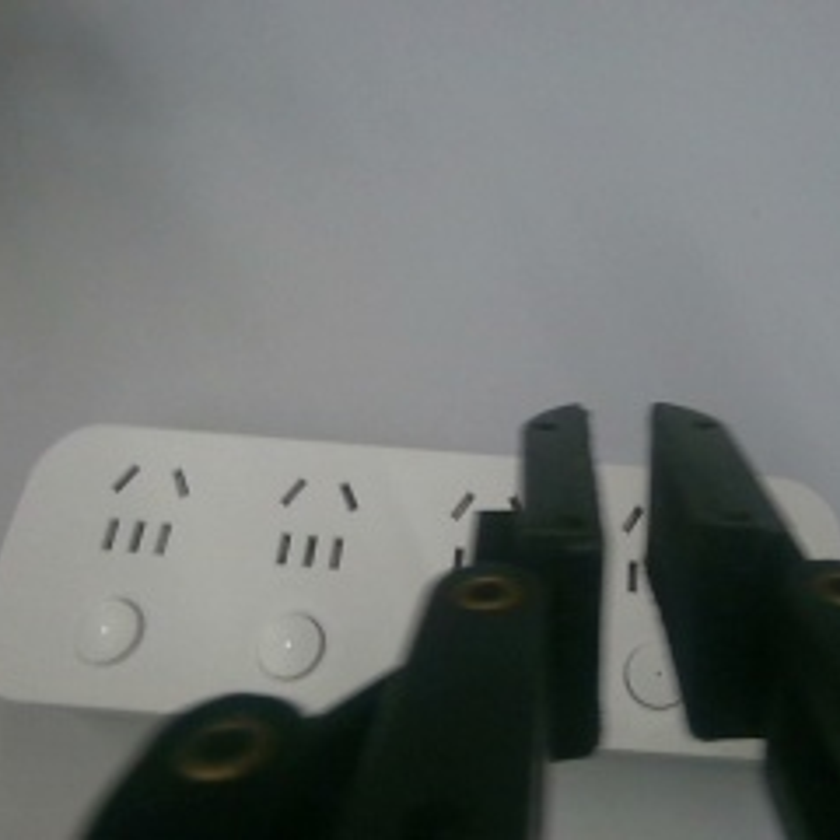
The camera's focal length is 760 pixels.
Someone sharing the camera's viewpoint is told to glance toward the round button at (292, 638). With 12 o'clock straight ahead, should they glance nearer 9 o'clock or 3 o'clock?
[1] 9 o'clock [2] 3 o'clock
[1]
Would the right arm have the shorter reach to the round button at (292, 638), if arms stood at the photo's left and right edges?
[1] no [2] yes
[1]
